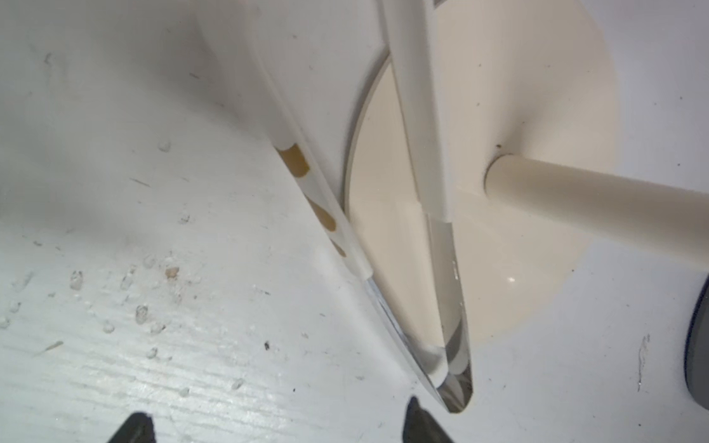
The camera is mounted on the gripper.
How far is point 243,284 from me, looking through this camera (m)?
About 0.142 metres from the camera.
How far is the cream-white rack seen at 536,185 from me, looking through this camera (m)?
About 0.163 metres from the camera.
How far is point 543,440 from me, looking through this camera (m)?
About 0.263 metres from the camera.
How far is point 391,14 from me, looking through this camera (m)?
About 0.143 metres from the camera.
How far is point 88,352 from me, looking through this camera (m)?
About 0.121 metres from the camera.
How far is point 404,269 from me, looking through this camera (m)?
About 0.173 metres from the camera.
